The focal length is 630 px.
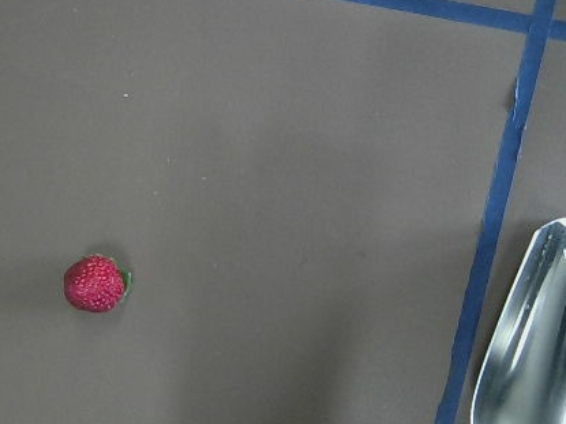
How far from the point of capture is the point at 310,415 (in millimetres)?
345

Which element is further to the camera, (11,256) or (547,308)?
(11,256)

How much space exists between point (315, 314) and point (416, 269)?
0.06 m

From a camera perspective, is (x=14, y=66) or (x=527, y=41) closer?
(x=527, y=41)

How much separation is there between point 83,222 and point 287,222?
0.390ft

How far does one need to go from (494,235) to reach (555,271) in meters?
0.04

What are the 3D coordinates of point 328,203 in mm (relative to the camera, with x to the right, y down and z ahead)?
(25, -5, 345)

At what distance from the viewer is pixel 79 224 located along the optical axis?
0.37m

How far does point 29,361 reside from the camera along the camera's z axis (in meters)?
0.37

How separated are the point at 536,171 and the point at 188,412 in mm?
230

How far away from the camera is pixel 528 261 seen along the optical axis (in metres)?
0.32

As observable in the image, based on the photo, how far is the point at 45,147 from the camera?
370mm

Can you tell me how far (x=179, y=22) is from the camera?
360 mm

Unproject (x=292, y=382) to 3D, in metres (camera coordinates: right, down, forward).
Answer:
(0.005, 0.094, 0.347)

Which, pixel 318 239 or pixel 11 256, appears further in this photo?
pixel 11 256

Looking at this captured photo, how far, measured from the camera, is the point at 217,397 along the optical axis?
35.3 cm

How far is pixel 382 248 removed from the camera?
13.40 inches

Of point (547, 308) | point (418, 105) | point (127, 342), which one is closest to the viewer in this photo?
point (547, 308)

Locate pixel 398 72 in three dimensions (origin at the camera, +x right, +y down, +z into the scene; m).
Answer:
(0.063, -0.075, 0.341)

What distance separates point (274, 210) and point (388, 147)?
7.1cm

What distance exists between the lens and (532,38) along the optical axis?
330 millimetres

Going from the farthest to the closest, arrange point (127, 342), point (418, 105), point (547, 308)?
1. point (127, 342)
2. point (418, 105)
3. point (547, 308)

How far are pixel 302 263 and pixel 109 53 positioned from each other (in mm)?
164
